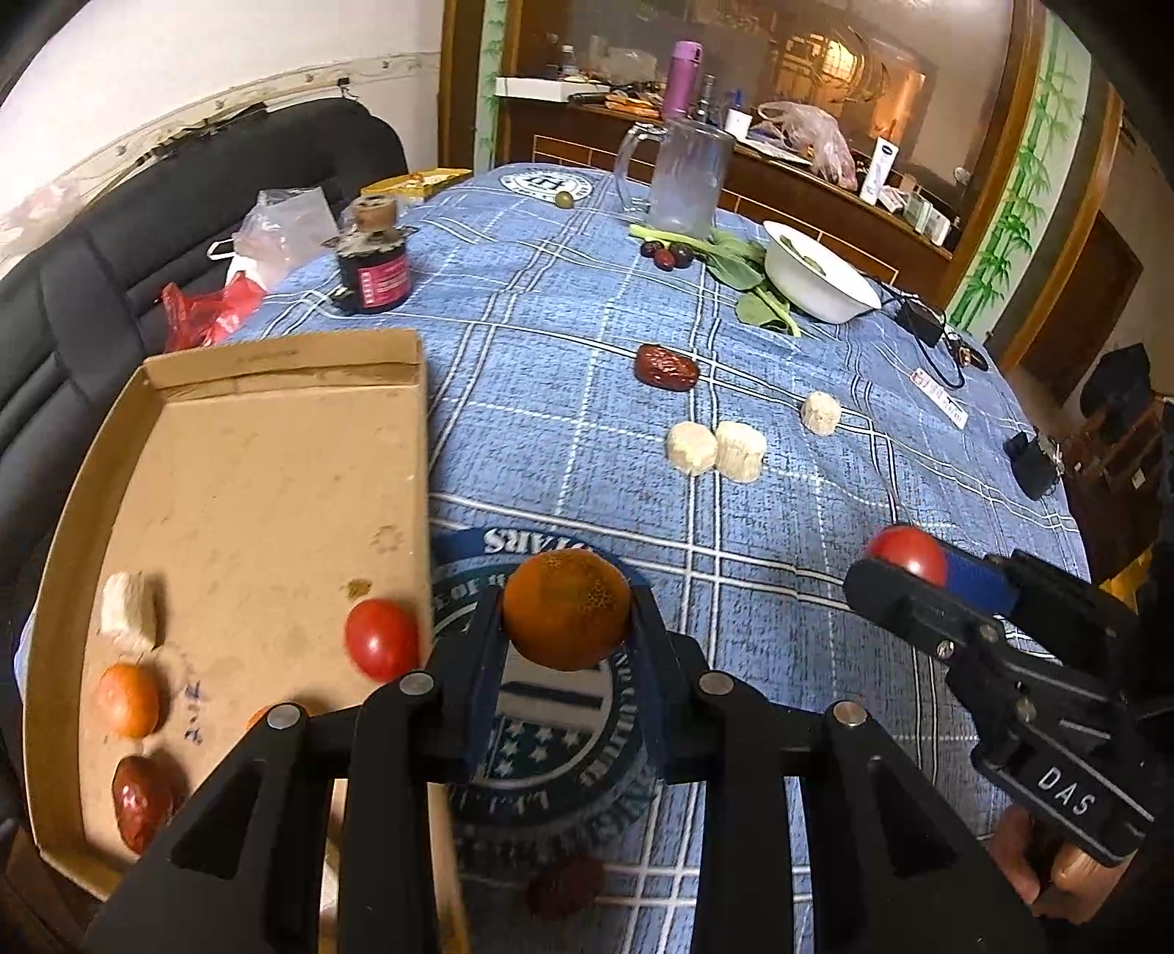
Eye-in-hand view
Which would a tape measure from the camera show a smaller reading for, the round orange tangerine near (567, 611) or the dark red date near (666, 367)?
the round orange tangerine

For the shallow brown cardboard box near (243, 470) to come late in a sideways sweep across the picture, which side should the sweep start on, left or right?
right

For a grab at the centre of this view, which way would the grab be too far relative to the white bowl near (822, 286), right or left?
left

Does the part of the shallow brown cardboard box near (243, 470) fall inside the right half of the frame?
no

